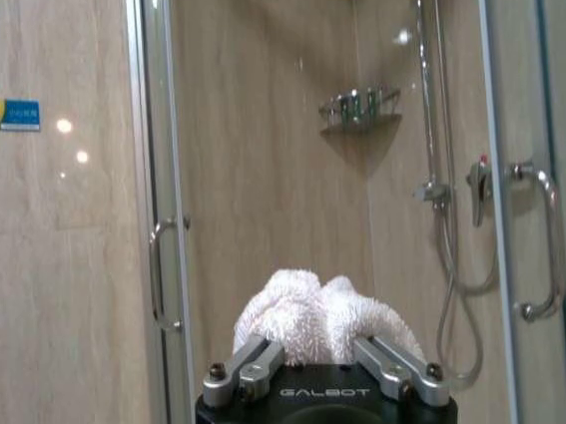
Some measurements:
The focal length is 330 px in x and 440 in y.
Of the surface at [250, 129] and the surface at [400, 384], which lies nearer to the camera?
surface at [400, 384]
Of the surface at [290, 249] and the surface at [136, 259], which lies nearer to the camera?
surface at [136, 259]
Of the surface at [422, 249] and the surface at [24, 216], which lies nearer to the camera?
surface at [24, 216]
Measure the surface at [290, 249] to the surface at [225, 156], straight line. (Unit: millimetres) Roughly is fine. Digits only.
336
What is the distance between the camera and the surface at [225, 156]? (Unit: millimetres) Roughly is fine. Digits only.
1098
